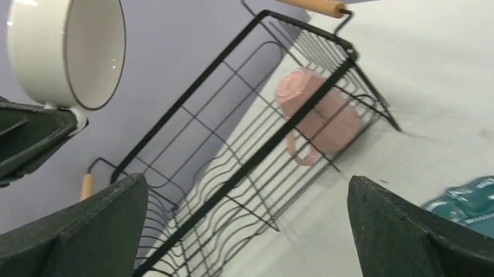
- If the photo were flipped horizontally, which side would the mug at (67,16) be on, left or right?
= right
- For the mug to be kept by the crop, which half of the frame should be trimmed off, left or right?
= right
